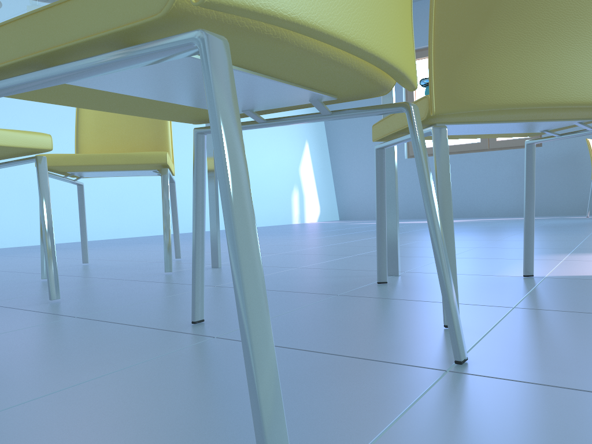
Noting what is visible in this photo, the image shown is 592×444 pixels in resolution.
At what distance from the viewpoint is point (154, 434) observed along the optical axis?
44 cm

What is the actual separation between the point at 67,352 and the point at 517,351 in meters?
0.60

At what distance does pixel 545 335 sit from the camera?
2.36ft

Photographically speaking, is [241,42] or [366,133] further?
[366,133]

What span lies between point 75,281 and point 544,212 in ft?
16.3

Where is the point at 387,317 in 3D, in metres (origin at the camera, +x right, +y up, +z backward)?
(0.15, -0.16, -0.87)

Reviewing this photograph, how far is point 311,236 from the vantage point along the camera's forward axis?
331cm

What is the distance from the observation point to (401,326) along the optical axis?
2.62 feet

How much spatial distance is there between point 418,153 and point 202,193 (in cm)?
39

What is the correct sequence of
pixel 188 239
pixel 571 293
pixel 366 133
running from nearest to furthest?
1. pixel 571 293
2. pixel 188 239
3. pixel 366 133

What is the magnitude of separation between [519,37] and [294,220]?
503 cm

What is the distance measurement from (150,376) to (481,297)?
2.22 ft

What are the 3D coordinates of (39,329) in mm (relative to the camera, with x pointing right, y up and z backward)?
(-438, -184, -874)

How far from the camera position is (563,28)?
2.63ft

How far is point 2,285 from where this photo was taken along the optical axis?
1458mm

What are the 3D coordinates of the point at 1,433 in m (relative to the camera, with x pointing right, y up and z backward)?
(-0.26, -0.19, -0.46)

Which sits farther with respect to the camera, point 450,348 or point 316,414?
point 450,348

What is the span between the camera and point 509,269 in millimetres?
1405

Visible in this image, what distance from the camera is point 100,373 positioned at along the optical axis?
622 mm

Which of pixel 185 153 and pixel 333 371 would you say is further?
pixel 185 153

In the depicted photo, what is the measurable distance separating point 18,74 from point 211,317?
0.54 m

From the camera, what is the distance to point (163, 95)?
0.61 metres

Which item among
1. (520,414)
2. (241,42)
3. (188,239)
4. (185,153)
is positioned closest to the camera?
(241,42)
